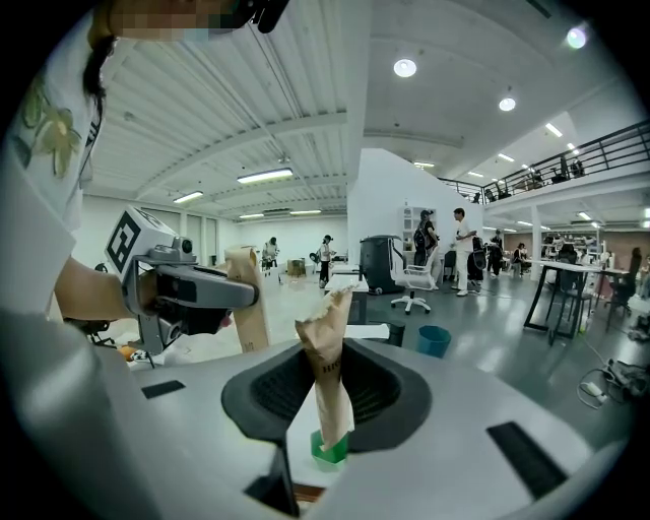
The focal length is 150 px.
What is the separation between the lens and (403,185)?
11.821 feet

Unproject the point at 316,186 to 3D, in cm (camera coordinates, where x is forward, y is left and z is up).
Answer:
(373.5, 28.5, 194.5)

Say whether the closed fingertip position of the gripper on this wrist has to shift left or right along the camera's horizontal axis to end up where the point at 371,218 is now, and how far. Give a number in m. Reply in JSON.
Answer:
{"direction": "right", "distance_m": 1.083}

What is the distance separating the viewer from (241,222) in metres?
5.316

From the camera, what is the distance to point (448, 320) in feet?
5.242

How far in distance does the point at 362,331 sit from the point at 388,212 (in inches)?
142.19

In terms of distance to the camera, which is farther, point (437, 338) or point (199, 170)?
point (199, 170)

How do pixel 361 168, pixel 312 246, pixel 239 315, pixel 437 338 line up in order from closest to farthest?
pixel 239 315
pixel 437 338
pixel 361 168
pixel 312 246

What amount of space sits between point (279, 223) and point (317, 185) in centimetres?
228.8

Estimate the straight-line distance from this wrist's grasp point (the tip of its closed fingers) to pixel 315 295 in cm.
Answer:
387.4

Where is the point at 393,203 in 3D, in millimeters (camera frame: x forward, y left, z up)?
(3618, -1690, 1482)

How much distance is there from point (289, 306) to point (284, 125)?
3255 mm

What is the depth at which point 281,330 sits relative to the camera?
2233 millimetres

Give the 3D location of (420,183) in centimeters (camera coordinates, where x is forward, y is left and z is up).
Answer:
(361.0, -259.2, 217.0)

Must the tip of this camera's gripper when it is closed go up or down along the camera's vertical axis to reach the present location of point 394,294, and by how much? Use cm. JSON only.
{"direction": "down", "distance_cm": 56.4}

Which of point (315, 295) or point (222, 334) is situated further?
point (315, 295)

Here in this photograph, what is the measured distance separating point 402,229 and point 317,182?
96.37 inches

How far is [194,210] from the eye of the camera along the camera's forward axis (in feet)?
14.602

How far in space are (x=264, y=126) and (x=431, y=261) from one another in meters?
2.993

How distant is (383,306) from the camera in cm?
220.6

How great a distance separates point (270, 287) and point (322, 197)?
3.257 m

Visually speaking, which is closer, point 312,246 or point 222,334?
point 222,334

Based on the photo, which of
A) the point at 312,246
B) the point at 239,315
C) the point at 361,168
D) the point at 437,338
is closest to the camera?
the point at 239,315

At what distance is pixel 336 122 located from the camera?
159.9cm

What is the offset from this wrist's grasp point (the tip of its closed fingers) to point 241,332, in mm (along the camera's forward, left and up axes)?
(48, 92, -29)

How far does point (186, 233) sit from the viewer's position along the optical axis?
432.5 centimetres

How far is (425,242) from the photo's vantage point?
9.323 feet
